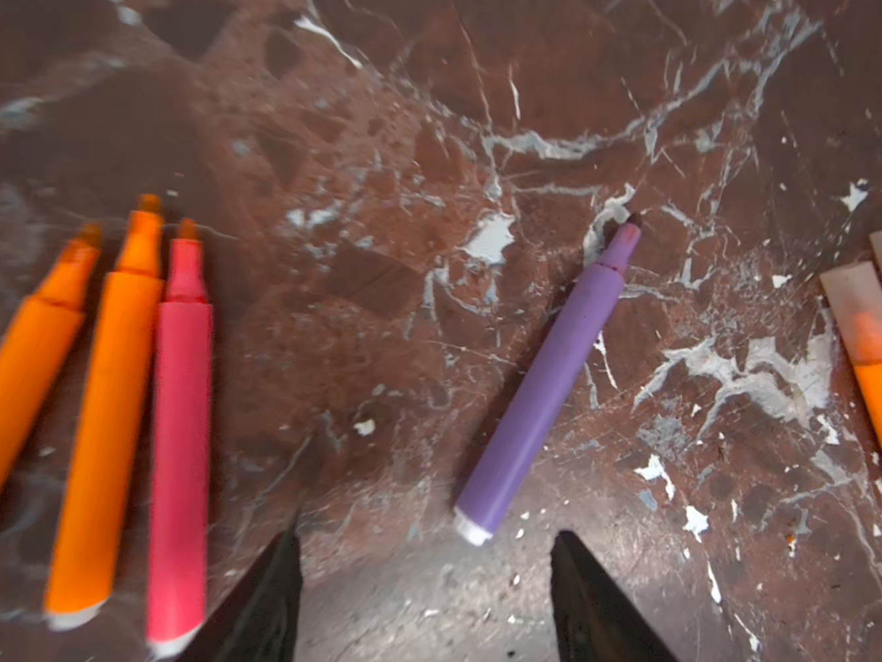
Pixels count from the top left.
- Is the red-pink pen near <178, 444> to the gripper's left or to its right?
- I'm going with left.
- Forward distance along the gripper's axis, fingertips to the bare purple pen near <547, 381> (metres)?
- Roughly 0.064 m ahead of the tips.
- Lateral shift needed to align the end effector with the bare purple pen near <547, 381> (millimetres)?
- Close to 43 mm to the right.
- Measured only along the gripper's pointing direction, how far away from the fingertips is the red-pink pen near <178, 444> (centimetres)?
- About 4.3 cm.
